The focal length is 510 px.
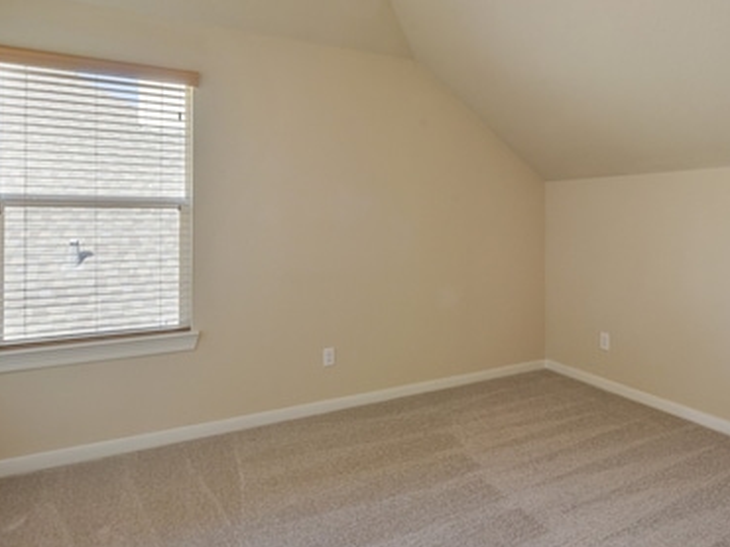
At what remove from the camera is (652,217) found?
315 cm

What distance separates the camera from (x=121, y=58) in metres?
2.84

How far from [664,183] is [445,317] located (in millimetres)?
1771

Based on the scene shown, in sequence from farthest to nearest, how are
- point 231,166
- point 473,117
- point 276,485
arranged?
point 473,117, point 231,166, point 276,485

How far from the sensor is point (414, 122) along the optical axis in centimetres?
352

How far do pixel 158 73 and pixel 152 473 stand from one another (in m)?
2.03

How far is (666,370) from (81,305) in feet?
11.2

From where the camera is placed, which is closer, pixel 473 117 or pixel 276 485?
pixel 276 485

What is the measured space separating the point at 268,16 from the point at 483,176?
5.94ft

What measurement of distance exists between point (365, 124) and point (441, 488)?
2.23 m

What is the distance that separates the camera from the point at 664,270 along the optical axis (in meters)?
3.10

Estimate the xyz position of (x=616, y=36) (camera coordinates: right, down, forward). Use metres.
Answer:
(1.23, -1.16, 2.27)

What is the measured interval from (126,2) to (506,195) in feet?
8.84

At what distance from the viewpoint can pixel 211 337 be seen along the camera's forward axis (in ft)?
10.4

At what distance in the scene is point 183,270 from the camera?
10.0 ft

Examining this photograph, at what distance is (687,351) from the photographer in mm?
2963

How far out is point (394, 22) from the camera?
10.4 feet

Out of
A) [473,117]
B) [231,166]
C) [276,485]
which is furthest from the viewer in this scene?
[473,117]

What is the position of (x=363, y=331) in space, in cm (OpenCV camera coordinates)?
(2, 38, 352)

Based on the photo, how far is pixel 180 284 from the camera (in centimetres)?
306

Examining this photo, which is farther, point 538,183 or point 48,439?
point 538,183

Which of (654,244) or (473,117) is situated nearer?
(654,244)

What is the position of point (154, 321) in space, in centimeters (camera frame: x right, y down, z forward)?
(-110, 25, 304)
